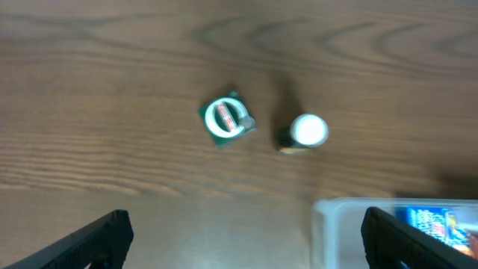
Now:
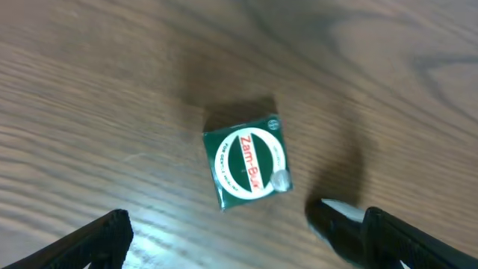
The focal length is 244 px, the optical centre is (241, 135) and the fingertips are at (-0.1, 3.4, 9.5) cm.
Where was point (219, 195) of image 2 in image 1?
[214, 141]
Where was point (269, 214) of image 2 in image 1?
[250, 150]
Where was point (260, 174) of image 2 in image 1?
[233, 121]
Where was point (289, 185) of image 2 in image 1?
[252, 124]
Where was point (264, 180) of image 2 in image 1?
[236, 124]
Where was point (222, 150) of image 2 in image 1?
[208, 114]
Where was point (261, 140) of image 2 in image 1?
[228, 103]
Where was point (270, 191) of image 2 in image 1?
[242, 129]
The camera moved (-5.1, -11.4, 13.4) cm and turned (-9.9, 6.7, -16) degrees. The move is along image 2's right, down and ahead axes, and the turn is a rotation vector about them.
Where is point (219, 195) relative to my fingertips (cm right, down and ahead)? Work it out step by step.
In image 1: (214, 141)
Lens distortion: small
Corrected for the turn = (214, 141) rotated by (9.9, -6.7, 16) degrees = (190, 87)
Disparity in y = 87 - 195 = -108 px
Pixels from centre = 87 - 135 = -48 px
Depth = (focal length · move down - pixels from centre · move ahead) / disparity = (244 · (-11.4) - (-48) · 13.4) / (-108) = (-2781.6 - (-643.2)) / (-108) = -2138.4 / (-108) = 19.8 cm
Right of the camera = (x - centre x) · depth / focal length = (219 - 241) · 19.8 / 244 = -1.8 cm
Down from the camera = (y - centre y) · depth / focal length = (195 - 135) · 19.8 / 244 = 4.9 cm
From the fingertips = (right, down, depth) - fingertips = (-1.8, 4.9, 19.8) - (-0.1, 3.4, 9.5) = (-1.7, 1.5, 10.3) cm
Between the fingers? no
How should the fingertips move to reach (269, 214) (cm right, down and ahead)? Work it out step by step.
In image 1: (250, 150)
Lens distortion: small
Corrected for the turn = (250, 150) rotated by (9.9, -6.7, 16) degrees = (223, 106)
Disparity in y = 106 - 214 = -108 px
Pixels from centre = 106 - 135 = -29 px
Depth = (focal length · move down - pixels from centre · move ahead) / disparity = (244 · (-11.4) - (-29) · 13.4) / (-108) = (-2781.6 - (-388.6)) / (-108) = -2393 / (-108) = 22.2 cm
Right of the camera = (x - centre x) · depth / focal length = (269 - 241) · 22.2 / 244 = 2.5 cm
Down from the camera = (y - centre y) · depth / focal length = (214 - 135) · 22.2 / 244 = 7.2 cm
From the fingertips = (right, down, depth) - fingertips = (2.5, 7.2, 22.2) - (-0.1, 3.4, 9.5) = (2.6, 3.8, 12.7) cm
Between the fingers? no
